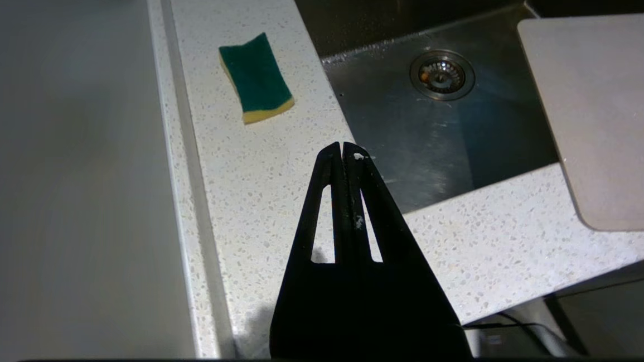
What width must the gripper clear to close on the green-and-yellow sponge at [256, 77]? 5.1 cm
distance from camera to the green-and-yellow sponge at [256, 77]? 38.4 cm
